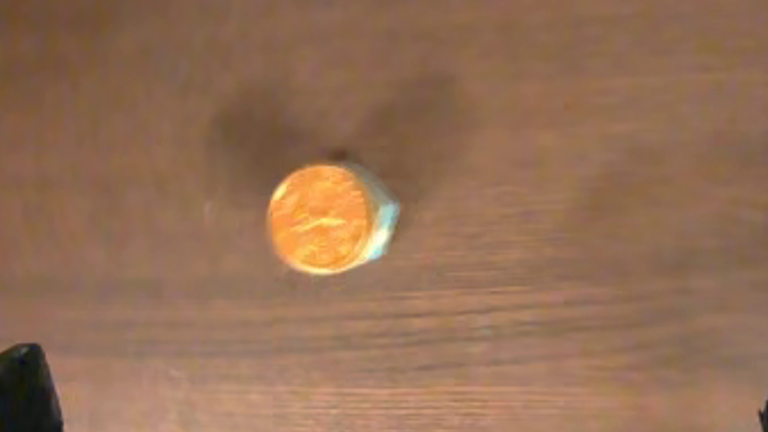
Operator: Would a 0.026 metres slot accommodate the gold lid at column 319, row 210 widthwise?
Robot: Nope.
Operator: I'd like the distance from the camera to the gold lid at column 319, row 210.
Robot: ~26.6 centimetres.
